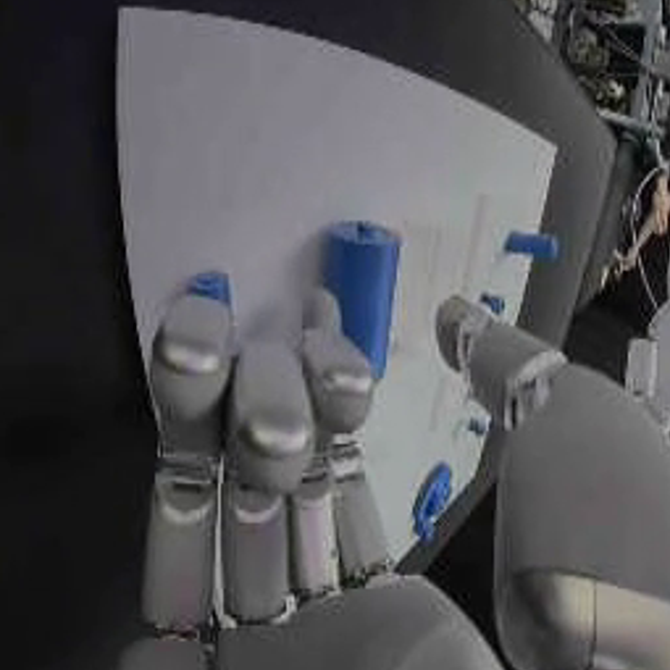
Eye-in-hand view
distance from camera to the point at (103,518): 0.129 meters.
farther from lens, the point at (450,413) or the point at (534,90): The point at (450,413).
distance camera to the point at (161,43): 0.092 meters.
